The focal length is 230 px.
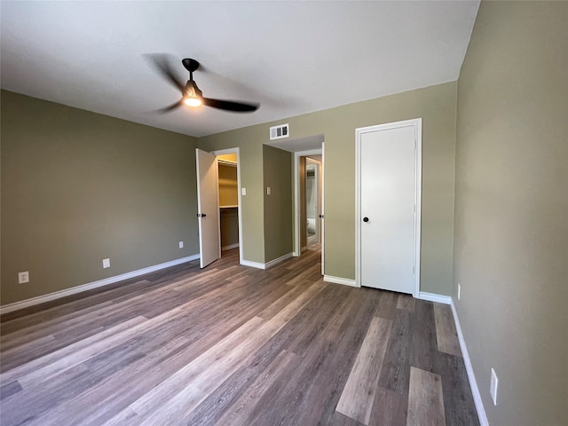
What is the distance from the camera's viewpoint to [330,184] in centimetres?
313

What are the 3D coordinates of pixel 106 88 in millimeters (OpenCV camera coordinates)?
(-1904, -1341, 2455)

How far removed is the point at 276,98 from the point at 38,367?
3244 mm

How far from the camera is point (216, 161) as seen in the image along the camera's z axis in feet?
14.2

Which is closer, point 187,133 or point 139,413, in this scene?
point 139,413

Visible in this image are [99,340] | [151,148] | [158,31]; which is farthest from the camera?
[151,148]

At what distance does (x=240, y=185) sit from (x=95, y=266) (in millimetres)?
2398

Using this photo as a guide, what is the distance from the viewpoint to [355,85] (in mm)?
2461

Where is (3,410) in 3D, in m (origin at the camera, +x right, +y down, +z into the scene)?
(-1.65, 1.16, 1.34)

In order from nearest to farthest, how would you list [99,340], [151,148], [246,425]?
[246,425] → [99,340] → [151,148]

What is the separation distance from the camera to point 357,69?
215 centimetres

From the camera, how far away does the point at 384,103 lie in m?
2.72

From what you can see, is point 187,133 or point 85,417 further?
point 187,133

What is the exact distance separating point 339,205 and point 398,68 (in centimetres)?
161

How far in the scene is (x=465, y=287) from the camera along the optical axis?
180 centimetres

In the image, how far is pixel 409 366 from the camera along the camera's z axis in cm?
163

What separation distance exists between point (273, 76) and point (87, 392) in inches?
113

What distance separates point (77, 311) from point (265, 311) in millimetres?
2077

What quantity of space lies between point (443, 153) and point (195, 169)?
4080mm

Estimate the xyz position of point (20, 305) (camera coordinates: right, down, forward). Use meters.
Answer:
(-3.00, 1.06, 2.60)

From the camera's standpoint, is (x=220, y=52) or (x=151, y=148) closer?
(x=220, y=52)

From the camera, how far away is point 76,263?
9.89ft

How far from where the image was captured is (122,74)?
2.20m
